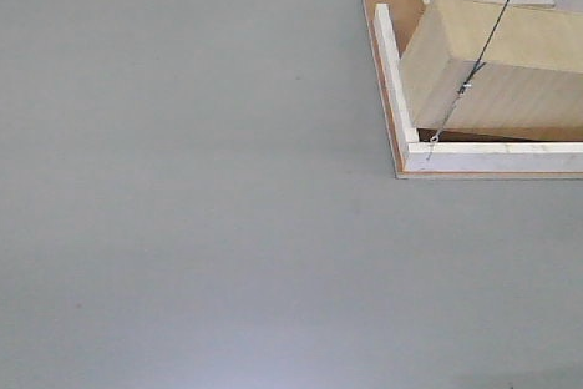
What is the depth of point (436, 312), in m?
1.32
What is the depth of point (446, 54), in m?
1.36
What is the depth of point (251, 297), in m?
1.34
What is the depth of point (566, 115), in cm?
147.2
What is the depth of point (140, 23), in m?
1.90
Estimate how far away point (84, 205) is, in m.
1.49
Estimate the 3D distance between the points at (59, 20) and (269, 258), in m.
1.06
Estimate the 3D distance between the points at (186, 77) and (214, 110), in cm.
14.9
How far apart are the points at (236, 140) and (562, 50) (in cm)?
81.3
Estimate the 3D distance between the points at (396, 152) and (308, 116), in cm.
25.9
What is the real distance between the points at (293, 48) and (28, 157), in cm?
81.0
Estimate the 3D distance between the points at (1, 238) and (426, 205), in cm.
102.0
